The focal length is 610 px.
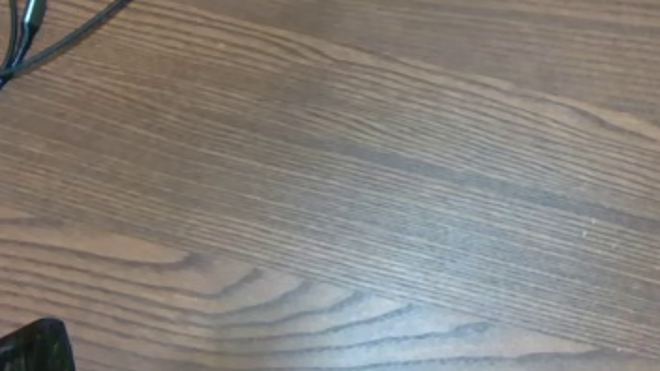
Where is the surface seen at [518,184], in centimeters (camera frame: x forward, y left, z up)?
(39.4, -12.5, 0.1)

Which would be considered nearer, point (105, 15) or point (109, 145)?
point (109, 145)

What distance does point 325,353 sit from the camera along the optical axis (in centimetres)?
35.8

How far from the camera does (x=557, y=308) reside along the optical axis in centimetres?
37.2

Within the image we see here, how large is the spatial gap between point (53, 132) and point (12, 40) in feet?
0.23

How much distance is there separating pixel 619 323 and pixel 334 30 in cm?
26.7

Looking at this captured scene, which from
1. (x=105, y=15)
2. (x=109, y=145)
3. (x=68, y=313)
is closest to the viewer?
(x=68, y=313)

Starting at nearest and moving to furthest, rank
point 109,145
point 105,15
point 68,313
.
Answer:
point 68,313 → point 109,145 → point 105,15

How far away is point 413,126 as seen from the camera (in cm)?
40.2

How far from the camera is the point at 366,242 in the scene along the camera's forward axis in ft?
1.24

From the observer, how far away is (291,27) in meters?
0.42

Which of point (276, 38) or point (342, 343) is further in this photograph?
point (276, 38)

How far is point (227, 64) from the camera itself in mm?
408

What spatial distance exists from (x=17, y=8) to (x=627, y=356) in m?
0.45

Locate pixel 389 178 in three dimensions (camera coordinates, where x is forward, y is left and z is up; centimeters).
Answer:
(39.0, -3.8, 0.5)

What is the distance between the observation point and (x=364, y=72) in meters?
0.41

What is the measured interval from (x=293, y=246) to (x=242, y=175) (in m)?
0.06

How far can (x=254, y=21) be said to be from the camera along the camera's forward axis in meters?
0.42

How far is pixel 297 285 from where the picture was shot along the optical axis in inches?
14.51

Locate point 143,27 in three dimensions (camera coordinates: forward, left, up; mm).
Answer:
(413, 124, 107)

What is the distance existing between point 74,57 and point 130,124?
62 mm

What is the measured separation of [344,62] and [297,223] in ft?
0.38

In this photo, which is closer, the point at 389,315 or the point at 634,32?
the point at 389,315
